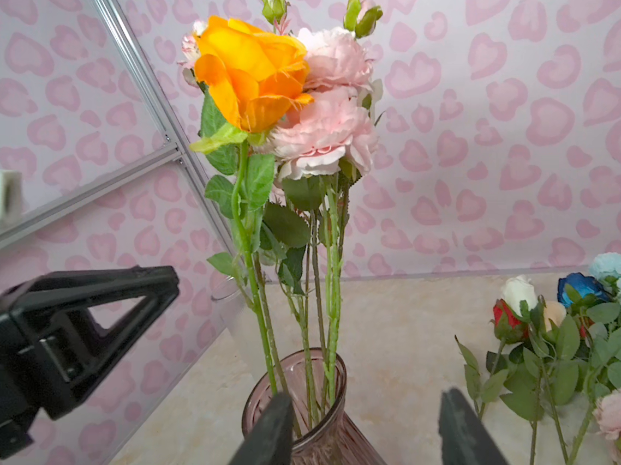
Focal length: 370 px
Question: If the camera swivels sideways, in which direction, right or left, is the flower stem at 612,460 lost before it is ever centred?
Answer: Left.

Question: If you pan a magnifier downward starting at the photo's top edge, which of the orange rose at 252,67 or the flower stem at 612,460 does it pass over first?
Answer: The orange rose.

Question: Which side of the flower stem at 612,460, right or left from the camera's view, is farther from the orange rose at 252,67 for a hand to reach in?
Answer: Right.

